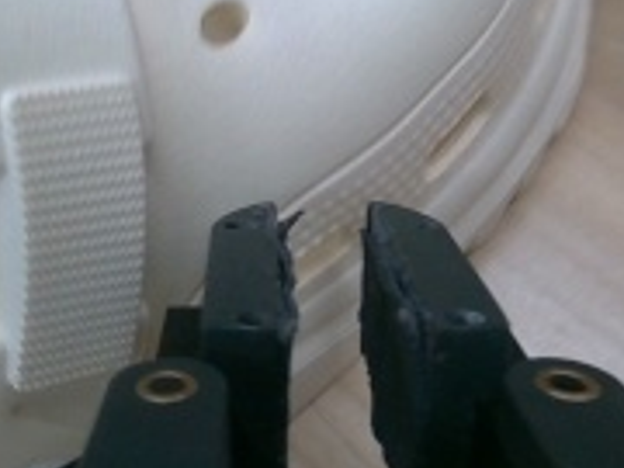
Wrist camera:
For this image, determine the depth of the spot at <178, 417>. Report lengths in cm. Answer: 6.6 cm
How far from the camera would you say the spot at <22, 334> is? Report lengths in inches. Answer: 3.3 in
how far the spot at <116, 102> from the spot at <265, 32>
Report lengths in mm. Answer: 37 mm
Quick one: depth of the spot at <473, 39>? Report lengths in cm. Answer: 13.7 cm
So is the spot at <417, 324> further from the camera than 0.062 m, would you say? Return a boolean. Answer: true
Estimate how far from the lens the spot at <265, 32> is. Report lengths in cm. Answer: 12.6 cm
